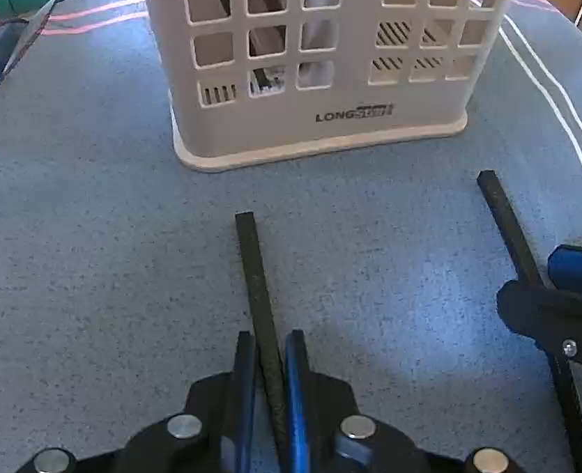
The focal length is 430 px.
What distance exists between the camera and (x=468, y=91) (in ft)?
0.562

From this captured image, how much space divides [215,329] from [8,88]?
0.533 feet

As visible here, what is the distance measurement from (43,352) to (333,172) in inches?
5.01

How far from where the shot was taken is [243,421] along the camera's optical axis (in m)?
0.082

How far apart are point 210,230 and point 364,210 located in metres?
0.058

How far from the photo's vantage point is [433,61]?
152mm

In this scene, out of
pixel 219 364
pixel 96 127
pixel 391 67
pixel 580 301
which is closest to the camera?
pixel 580 301

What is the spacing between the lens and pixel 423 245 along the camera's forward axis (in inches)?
6.04

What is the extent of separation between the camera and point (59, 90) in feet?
0.589

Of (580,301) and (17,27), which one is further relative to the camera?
(17,27)

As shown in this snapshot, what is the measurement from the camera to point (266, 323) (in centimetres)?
13.4

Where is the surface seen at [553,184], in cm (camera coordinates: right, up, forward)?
(12.2, 2.4, 17.2)

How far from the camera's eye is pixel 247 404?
0.288 ft

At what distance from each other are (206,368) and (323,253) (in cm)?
5.6

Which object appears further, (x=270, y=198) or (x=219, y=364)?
(x=270, y=198)

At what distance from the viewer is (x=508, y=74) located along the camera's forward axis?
209mm

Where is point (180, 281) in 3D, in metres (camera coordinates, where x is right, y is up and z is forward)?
(-0.037, -0.015, 0.141)

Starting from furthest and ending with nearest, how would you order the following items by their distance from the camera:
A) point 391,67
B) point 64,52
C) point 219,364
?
point 64,52 > point 391,67 > point 219,364

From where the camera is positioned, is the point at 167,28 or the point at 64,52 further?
the point at 64,52

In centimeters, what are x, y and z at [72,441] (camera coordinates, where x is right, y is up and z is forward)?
(-6.4, -6.1, 10.4)

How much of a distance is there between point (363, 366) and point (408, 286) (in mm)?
33

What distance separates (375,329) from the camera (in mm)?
136

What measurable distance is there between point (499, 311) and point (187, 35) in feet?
0.449
